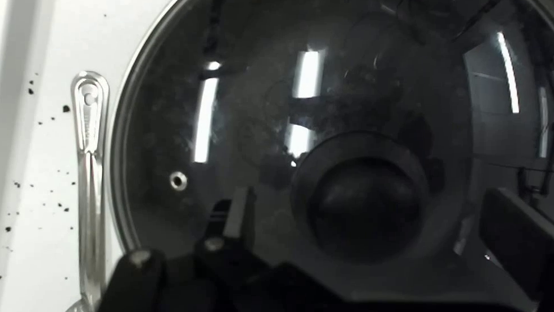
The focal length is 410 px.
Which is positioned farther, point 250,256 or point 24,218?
point 24,218

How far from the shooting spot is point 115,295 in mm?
95

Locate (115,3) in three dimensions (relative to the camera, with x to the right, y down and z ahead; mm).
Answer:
(-127, -120, 329)

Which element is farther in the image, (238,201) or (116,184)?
(116,184)

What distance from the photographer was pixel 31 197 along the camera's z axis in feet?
1.18

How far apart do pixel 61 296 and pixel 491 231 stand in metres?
0.36

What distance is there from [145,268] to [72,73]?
288mm

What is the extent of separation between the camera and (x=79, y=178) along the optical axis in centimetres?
34.8

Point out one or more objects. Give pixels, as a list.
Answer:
- glass lid [355,103]

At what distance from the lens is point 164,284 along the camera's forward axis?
0.10 m

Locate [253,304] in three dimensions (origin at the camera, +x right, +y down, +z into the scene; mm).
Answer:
(-5, 33, 93)

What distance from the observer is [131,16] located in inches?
12.97

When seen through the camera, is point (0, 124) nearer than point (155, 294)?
No

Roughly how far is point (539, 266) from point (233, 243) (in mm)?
93

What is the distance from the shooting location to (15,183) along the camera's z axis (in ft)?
1.17

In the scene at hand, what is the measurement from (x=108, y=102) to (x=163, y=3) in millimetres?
91

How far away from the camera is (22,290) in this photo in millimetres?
373

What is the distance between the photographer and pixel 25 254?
367 mm
